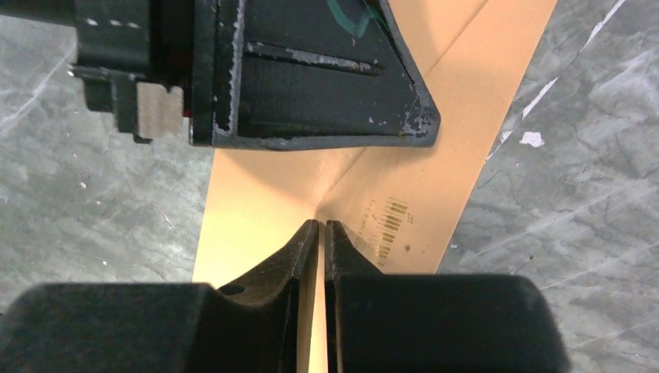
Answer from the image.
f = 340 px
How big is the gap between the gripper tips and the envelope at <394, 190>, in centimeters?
3.5 centimeters
